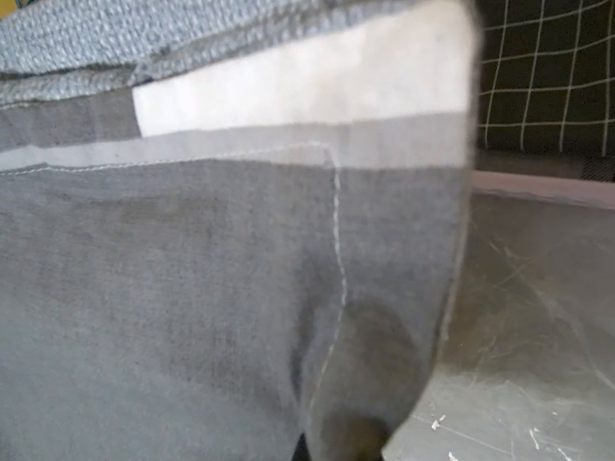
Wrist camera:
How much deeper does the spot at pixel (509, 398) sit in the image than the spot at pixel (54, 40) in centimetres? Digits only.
14

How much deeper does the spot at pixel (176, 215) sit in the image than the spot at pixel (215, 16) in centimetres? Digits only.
3

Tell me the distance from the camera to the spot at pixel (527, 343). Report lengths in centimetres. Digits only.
23

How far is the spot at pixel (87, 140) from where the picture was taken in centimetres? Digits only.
11

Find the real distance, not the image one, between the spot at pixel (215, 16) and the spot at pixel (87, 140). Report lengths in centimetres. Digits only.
5

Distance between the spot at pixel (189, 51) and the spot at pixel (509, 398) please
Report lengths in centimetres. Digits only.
24

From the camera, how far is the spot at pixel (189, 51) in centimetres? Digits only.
8

